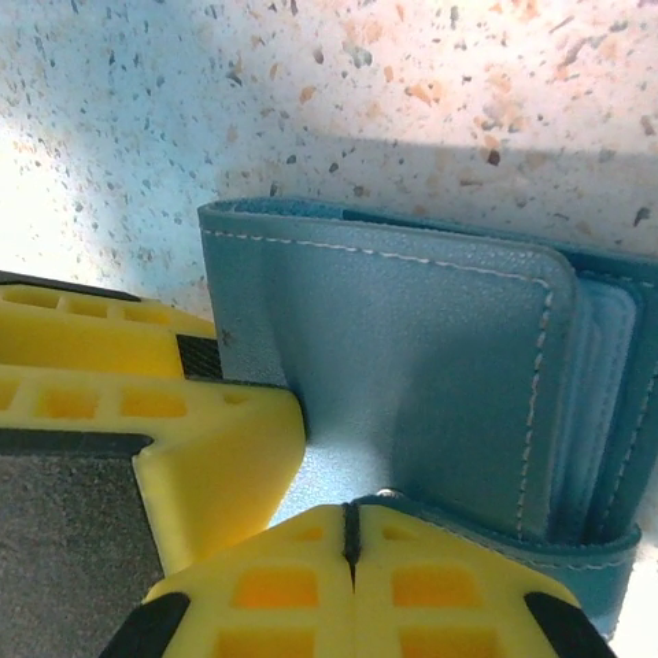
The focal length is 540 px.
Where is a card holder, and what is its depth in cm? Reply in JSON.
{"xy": [480, 373], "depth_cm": 7.7}
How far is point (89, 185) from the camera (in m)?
0.147
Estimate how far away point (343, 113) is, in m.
0.092
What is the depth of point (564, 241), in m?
0.078
